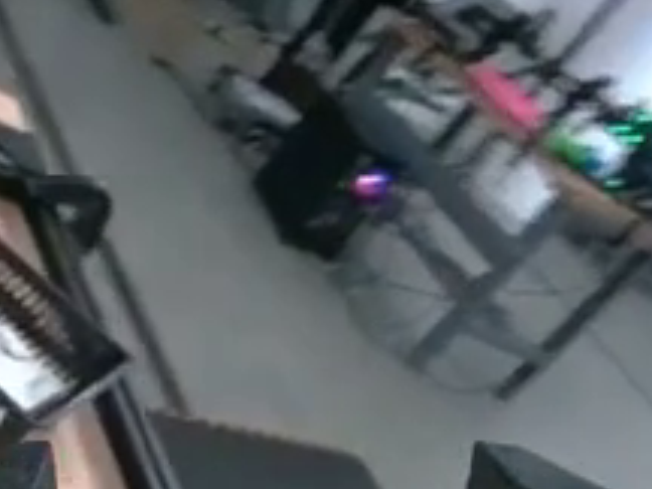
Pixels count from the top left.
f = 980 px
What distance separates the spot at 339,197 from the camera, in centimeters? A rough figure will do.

358 centimeters

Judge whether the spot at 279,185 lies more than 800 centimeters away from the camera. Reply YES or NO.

NO

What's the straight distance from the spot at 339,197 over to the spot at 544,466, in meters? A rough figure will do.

3.48 meters

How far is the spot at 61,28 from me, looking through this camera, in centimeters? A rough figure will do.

401 centimeters

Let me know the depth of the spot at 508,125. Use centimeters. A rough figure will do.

343 centimeters

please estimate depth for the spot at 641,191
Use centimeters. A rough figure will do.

361 centimeters

